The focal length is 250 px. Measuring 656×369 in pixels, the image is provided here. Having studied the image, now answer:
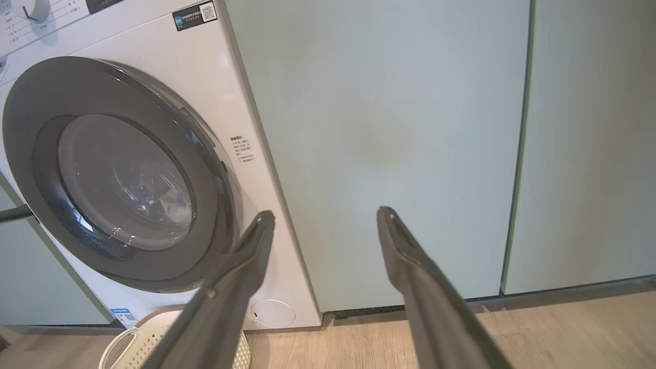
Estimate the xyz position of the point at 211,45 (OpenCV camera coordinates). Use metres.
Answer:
(-0.168, -0.204, 0.361)

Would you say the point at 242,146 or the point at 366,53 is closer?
the point at 366,53

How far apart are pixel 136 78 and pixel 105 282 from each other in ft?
1.829

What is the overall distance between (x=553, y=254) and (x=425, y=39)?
494 mm

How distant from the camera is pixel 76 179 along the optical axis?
504mm

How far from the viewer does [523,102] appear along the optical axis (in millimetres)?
367

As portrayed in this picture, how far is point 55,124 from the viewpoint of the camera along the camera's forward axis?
42.8 centimetres

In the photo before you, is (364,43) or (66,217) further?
(66,217)

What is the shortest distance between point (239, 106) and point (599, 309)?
2.922 feet

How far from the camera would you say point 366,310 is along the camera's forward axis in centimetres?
60.2

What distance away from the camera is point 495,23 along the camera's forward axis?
1.069ft

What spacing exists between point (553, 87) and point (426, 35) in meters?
0.206

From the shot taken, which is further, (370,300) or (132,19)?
(370,300)

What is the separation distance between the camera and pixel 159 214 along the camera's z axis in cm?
54.4

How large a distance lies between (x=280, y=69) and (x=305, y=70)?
38 mm

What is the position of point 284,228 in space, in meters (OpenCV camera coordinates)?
(-0.083, 0.088, 0.499)

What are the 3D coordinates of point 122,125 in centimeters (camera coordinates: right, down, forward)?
(-36.4, -10.6, 43.4)

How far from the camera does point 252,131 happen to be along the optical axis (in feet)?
1.353

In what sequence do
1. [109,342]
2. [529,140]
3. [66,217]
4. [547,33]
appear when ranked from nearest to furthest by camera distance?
[547,33], [529,140], [66,217], [109,342]

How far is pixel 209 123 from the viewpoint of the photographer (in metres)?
0.408

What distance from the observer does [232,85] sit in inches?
15.04

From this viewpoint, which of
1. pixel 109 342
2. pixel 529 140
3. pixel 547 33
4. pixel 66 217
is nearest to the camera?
pixel 547 33

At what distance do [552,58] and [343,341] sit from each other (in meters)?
0.688
